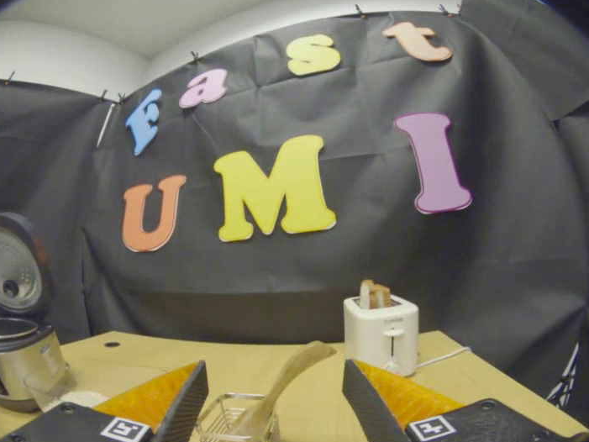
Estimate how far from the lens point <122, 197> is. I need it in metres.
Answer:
1.066 metres
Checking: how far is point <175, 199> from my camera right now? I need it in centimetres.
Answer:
93.6 centimetres
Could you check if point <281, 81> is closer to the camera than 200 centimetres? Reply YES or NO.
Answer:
YES
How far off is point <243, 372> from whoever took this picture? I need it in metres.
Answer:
0.530 metres
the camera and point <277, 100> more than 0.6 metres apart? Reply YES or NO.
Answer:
YES
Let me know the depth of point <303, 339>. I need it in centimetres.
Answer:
70.5 centimetres
